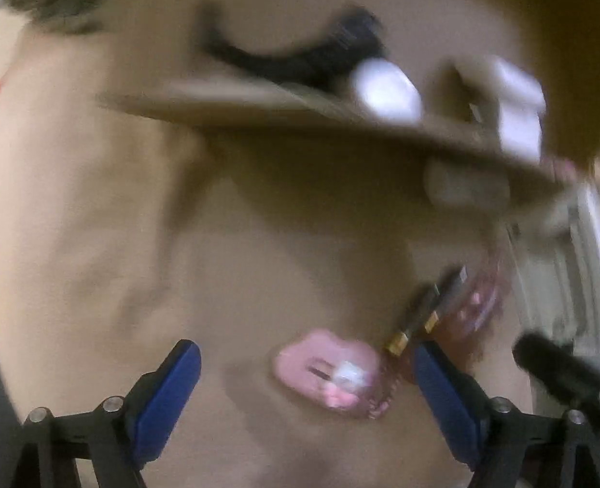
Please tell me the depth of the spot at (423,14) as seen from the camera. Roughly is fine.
approx. 13 centimeters
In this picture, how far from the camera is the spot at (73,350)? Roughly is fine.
approx. 12 centimeters
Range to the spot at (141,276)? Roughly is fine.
approx. 12 centimeters
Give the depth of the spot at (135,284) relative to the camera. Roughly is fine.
approx. 12 centimeters
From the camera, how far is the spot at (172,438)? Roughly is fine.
approx. 12 centimeters
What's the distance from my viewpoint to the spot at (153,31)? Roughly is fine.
approx. 13 centimeters
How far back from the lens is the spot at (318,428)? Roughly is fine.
approx. 13 centimeters
